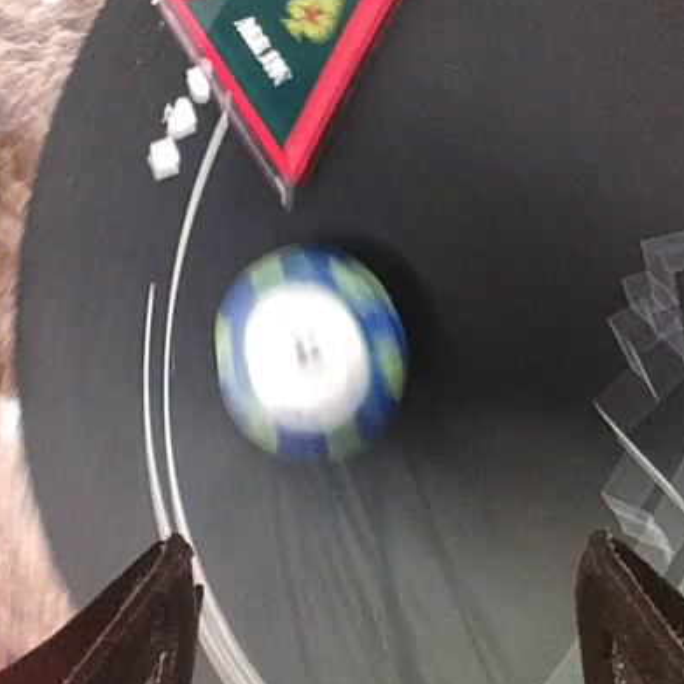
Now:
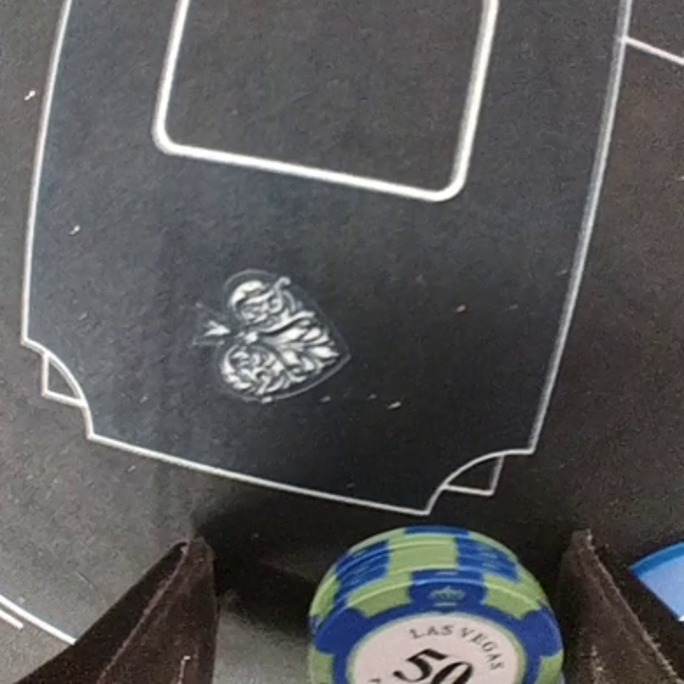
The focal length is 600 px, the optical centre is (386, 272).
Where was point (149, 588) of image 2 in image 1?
on the gripper
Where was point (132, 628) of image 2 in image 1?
on the gripper
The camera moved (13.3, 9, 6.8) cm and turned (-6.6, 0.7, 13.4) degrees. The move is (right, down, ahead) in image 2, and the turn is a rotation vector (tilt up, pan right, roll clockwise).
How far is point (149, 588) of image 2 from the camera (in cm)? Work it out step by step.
In image 1: it moves with the camera, so can't triangulate
Estimated depth ≈ 7.4 cm
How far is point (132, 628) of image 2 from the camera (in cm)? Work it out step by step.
In image 1: it moves with the camera, so can't triangulate
Estimated depth ≈ 6.4 cm
